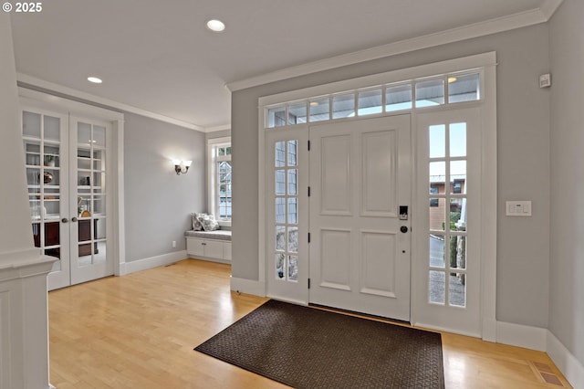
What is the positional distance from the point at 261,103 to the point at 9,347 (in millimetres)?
2998

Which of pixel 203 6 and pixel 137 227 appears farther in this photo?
pixel 137 227

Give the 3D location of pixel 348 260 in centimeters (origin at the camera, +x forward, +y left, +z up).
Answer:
(301, -61, -72)

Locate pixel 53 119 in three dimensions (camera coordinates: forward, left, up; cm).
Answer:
(375, 325, 103)

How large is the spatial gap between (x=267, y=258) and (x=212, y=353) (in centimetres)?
137

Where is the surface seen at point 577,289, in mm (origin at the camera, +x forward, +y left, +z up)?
(1840, -1908, -632)

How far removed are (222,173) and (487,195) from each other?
4913 millimetres

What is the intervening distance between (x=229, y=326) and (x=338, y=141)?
221cm

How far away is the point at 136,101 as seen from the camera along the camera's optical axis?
14.1ft

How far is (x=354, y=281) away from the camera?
297cm

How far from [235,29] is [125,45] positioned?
1.17m

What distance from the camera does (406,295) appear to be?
2727 mm

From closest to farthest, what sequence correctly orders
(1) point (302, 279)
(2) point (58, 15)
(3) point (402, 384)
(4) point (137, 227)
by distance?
(3) point (402, 384) < (2) point (58, 15) < (1) point (302, 279) < (4) point (137, 227)

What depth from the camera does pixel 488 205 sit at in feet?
7.89

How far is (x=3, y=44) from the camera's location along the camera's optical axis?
1401 mm

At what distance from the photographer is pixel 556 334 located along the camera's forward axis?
2.10 m

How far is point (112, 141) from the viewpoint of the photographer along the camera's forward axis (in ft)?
14.4

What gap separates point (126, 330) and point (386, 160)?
3034mm

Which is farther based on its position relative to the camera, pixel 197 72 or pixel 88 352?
pixel 197 72

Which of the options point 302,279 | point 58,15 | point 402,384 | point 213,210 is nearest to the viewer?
point 402,384

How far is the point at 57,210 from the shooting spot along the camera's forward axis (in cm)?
377

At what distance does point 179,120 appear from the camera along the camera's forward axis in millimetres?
5328

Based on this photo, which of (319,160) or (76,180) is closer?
(319,160)
